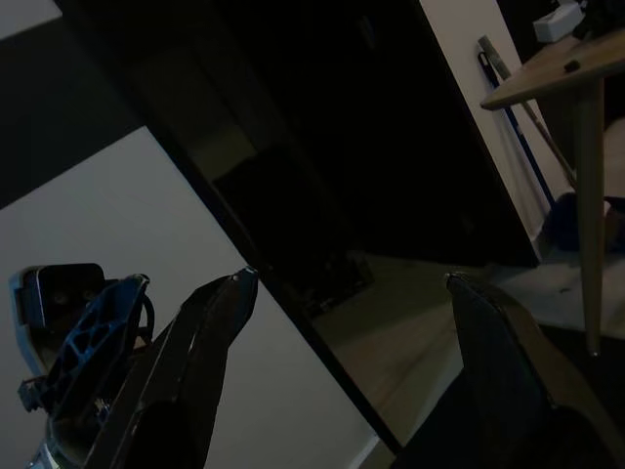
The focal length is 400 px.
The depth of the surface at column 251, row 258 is 35 in.
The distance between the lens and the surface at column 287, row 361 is 36 in.
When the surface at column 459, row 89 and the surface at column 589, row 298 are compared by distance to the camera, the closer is the surface at column 589, row 298.
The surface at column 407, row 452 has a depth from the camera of 40 in.
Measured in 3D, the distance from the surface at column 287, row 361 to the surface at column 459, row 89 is 37 in.
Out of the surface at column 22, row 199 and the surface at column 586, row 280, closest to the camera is the surface at column 22, row 199.
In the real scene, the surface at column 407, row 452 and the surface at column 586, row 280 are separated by 24 in, point to point.
